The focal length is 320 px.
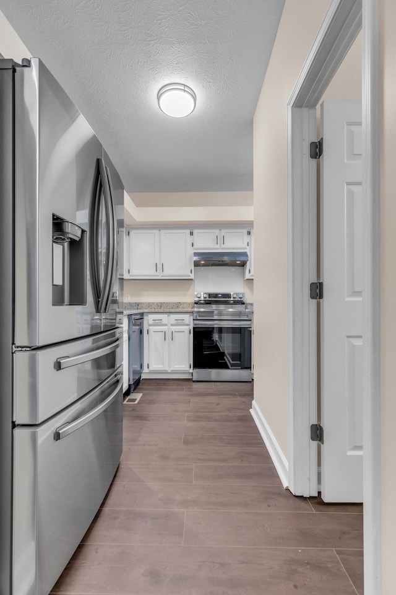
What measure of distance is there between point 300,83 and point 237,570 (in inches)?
82.1

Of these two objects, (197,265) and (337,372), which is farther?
(197,265)

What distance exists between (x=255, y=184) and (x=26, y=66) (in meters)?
2.09

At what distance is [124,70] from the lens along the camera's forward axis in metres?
2.22

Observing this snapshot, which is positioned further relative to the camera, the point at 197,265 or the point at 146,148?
the point at 197,265

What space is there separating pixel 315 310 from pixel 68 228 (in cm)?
123

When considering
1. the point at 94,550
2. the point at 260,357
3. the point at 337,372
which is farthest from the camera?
the point at 260,357

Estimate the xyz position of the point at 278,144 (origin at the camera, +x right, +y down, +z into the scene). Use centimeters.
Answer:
(50, -95, 196)

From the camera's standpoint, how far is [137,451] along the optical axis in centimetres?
215

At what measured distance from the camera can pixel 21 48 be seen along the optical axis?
1978 millimetres

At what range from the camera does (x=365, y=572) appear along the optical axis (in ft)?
2.83

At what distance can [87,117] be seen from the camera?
9.22 feet

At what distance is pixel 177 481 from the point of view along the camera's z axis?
5.90 ft

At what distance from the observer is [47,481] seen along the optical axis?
1.03 m

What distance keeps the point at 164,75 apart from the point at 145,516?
274 centimetres

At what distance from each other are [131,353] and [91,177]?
239 centimetres

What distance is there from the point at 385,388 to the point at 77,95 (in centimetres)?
289

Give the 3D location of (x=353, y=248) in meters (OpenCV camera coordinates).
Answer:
(0.78, -0.25, 1.59)

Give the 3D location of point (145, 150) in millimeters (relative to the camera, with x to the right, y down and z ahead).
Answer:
(-562, -1579, 3395)

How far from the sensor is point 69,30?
6.15 ft

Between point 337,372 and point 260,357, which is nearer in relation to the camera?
point 337,372

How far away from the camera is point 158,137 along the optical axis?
312 centimetres

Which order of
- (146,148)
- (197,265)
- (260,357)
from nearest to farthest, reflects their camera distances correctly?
1. (260,357)
2. (146,148)
3. (197,265)
